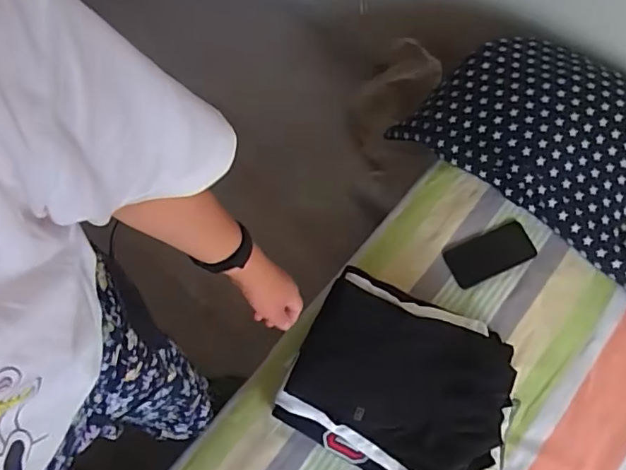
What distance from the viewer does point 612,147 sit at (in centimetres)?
99.0

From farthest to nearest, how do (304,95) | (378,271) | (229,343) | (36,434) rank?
(304,95)
(229,343)
(378,271)
(36,434)

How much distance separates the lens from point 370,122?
149.0 cm

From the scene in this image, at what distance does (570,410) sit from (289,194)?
864mm

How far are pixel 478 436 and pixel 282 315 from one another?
328mm

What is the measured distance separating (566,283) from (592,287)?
1.76 inches

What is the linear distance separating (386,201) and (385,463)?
2.686 ft

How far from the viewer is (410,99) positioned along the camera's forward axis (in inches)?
55.87

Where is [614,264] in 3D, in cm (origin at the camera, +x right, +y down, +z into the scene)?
(54.3, 5.3, 95.1)

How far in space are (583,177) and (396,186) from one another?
0.559 meters

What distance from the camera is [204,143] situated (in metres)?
0.347

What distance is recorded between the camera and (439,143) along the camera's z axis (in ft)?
3.450

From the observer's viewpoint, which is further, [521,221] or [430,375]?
[521,221]

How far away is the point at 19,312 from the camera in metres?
0.279

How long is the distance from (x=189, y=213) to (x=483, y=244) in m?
0.674

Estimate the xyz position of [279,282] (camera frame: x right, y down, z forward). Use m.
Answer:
(-0.042, 0.059, 0.663)

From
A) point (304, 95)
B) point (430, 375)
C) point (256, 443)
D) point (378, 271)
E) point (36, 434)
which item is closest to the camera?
point (36, 434)

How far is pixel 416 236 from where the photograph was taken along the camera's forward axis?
1.008m

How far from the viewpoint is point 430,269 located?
995 millimetres

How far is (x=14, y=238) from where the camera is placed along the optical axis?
10.25 inches

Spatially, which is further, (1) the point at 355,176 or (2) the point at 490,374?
(1) the point at 355,176

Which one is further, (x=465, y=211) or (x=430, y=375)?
(x=465, y=211)

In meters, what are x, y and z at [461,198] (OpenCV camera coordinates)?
(0.287, -0.070, 1.026)
